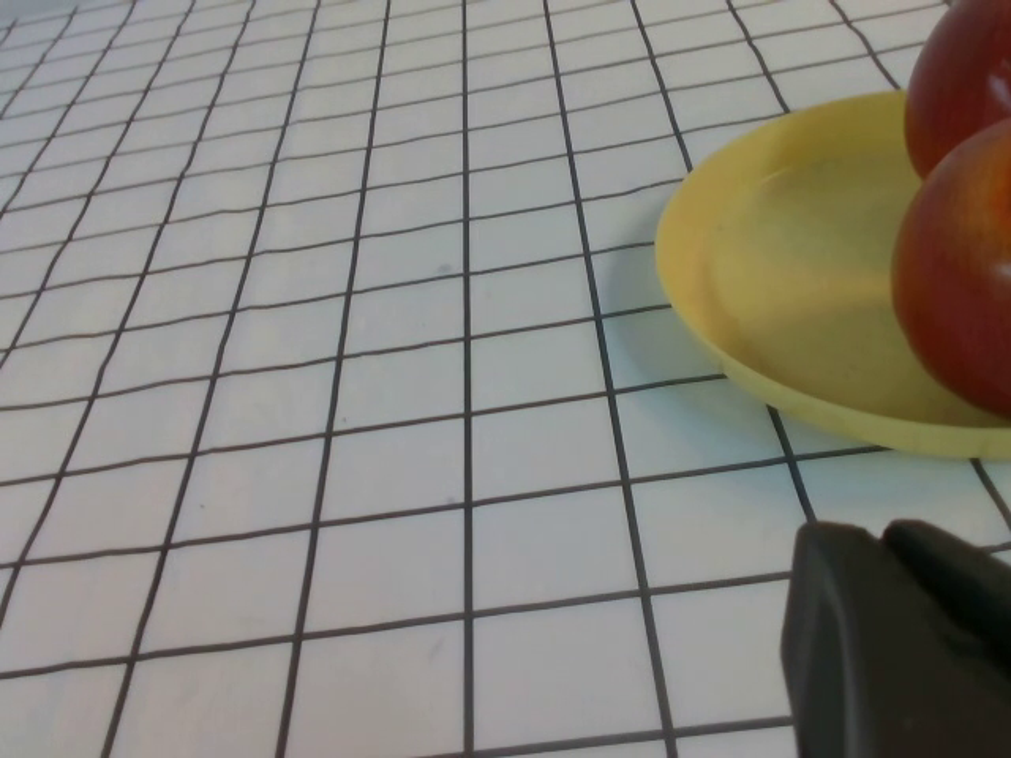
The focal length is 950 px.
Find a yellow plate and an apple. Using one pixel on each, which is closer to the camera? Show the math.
Yellow plate: at (777, 232), depth ~ 35.7 cm
Apple: at (953, 248), depth ~ 25.0 cm
Depths: 25.0 < 35.7
Closer: apple
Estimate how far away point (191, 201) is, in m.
0.479
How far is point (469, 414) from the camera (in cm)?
32.7
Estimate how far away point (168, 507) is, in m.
0.326
